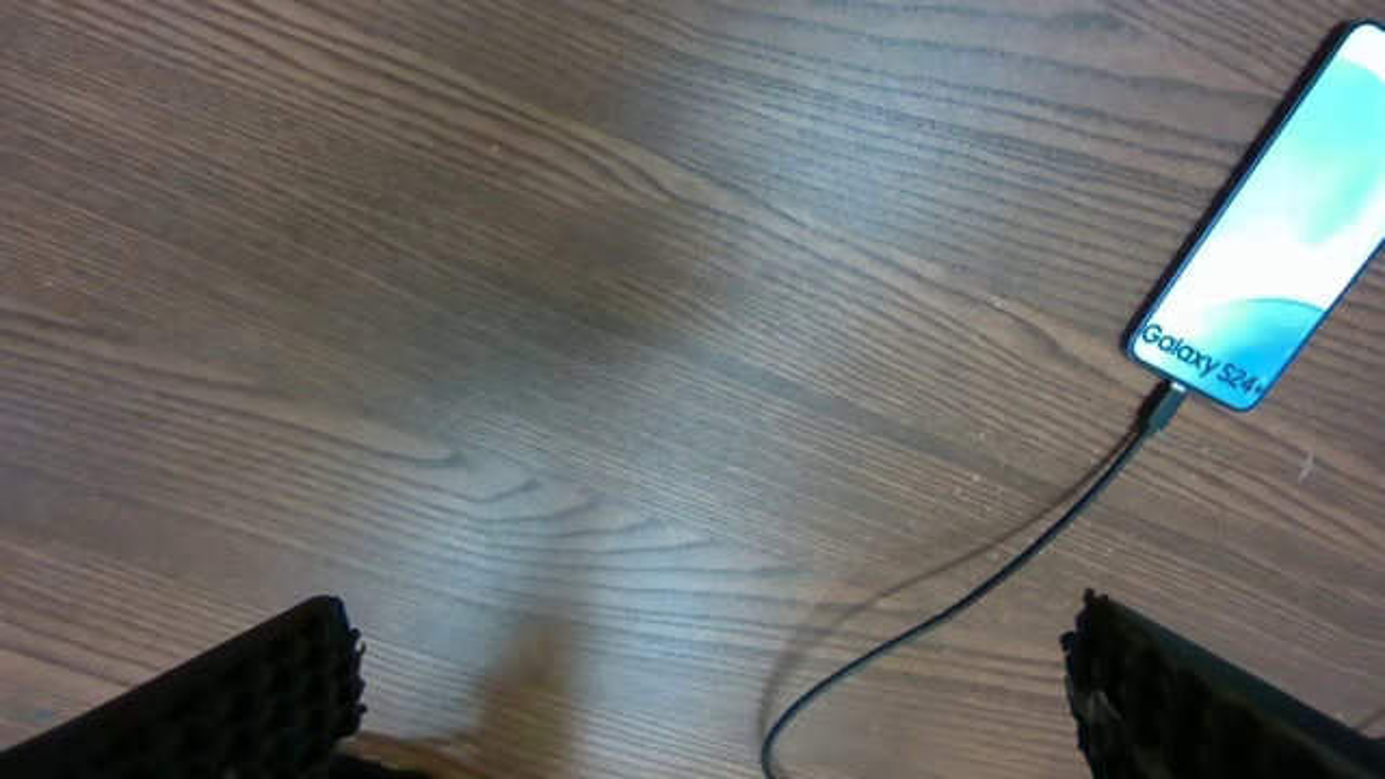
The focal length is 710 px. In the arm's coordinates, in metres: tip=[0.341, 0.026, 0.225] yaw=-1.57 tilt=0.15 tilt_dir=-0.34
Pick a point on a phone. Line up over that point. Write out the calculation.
Phone: at (1290, 236)
Spot straight below the gripper: (666, 305)
Gap right in the image ≈ 0.275 m
Gap up in the image ≈ 0.033 m
Image right, in the arm's axes = (cos(yaw), sin(yaw)) = (cos(-1.57), sin(-1.57)) = (0.001, -1.000)
Image up, in the arm's axes = (-sin(yaw), cos(yaw)) = (1.000, 0.001)
Move = gap right × image right + gap up × image up = 0.275 × (0.001, -1.000) + 0.033 × (1.000, 0.001) = (0.033, -0.275) m
Target = tip + move = (0.341, 0.026) + (0.033, -0.275) = (0.374, -0.249) m
Distance to move = √(0.033² + (-0.275)²) = 0.277 m
Lined up before moving (within 0.02 m)? 0.277 ≥ 0.02, so no
